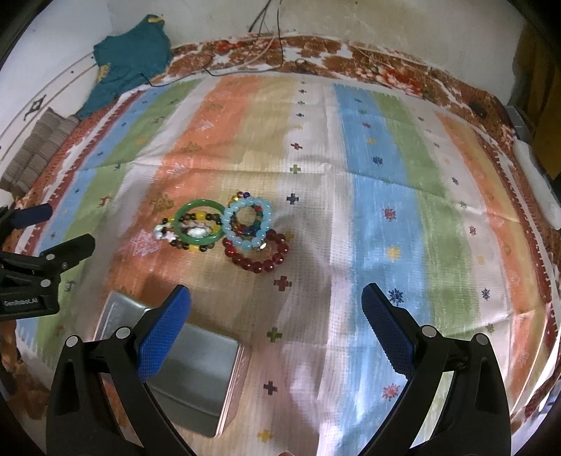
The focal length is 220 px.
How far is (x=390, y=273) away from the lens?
0.785 feet

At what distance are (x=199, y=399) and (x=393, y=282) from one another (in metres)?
0.239

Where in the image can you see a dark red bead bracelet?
[259,265]

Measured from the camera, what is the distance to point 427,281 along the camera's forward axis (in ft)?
0.762

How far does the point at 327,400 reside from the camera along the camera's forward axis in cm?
16.0

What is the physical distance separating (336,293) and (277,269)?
0.235 feet

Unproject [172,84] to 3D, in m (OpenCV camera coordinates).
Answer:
(-0.349, -0.470, 0.519)

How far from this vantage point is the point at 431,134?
0.403 m

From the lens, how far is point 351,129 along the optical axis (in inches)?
14.87

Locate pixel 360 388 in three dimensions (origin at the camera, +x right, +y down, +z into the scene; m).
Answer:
(0.085, 0.166, 0.169)

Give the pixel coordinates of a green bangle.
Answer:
(180,213)

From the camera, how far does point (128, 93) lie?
519 mm

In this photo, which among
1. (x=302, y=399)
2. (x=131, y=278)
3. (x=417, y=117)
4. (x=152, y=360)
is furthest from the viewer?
(x=417, y=117)

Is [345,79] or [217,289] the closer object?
[217,289]

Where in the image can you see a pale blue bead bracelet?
(228, 225)

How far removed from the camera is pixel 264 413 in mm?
154

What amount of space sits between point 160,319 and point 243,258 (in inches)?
6.74

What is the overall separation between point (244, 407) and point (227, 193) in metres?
0.270

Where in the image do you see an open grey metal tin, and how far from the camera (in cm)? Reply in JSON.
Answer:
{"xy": [196, 379], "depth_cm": 12.5}

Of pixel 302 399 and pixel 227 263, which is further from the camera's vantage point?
pixel 227 263

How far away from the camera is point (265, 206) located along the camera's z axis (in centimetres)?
27.7
